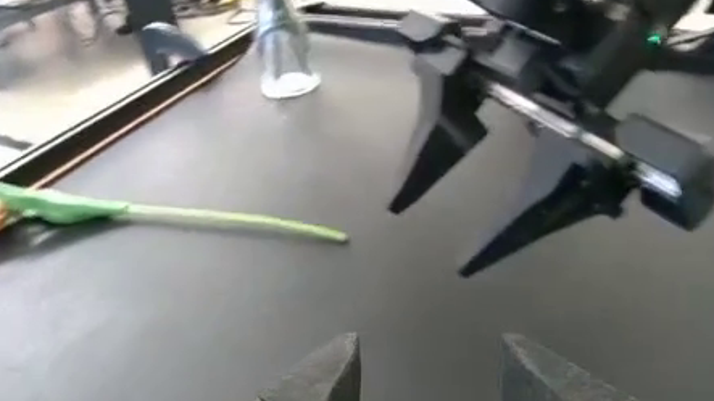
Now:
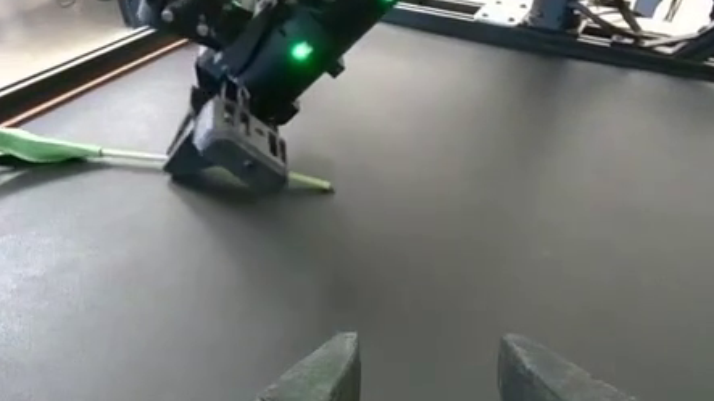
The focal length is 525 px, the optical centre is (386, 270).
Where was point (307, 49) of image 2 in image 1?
moved
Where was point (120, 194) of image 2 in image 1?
[148, 246]
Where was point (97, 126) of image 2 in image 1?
[126, 179]
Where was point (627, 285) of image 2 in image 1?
[663, 308]
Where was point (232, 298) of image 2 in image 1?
[263, 348]
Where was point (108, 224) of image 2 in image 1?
[139, 278]
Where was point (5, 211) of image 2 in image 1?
[42, 272]
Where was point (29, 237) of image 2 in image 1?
[66, 297]
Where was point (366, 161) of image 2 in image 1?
[386, 194]
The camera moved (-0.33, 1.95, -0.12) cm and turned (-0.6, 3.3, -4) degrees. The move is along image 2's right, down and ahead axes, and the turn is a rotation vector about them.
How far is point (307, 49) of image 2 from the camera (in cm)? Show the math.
In image 1: it moved, so can't triangulate
Depth ≈ 31.0 cm
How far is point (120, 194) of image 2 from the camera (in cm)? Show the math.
In image 1: (148, 246)
Lens distortion: small
Without the rotation = (148, 246) rotated by (0.6, -3.3, 4) degrees = (113, 222)
Shift in y = 222 - 194 = 28 px
Pixels from centre = 222 - 270 = -48 px
Depth = (focal length × move down - pixels from centre × move ahead) / shift = (525 × 1.95 - (-48) × (-0.12)) / 28 = (1023.75 - 5.76) / 28 = 1017.99 / 28 = 36.4 cm
